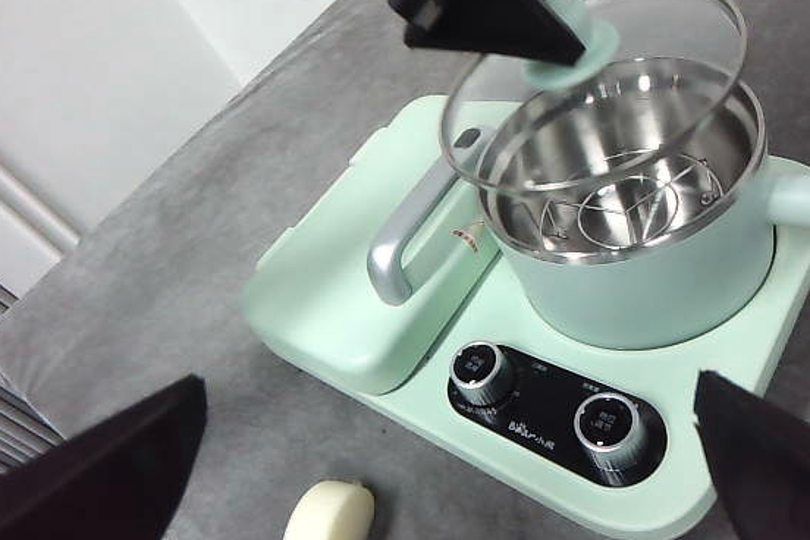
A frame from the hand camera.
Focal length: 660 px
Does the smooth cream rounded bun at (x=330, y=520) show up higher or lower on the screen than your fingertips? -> lower
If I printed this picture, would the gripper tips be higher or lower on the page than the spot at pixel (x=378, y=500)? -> higher
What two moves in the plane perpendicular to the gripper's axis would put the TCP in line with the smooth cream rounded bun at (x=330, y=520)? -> left 7.1 centimetres, then down 22.9 centimetres
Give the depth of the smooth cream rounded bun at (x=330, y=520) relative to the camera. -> around 39.5 centimetres
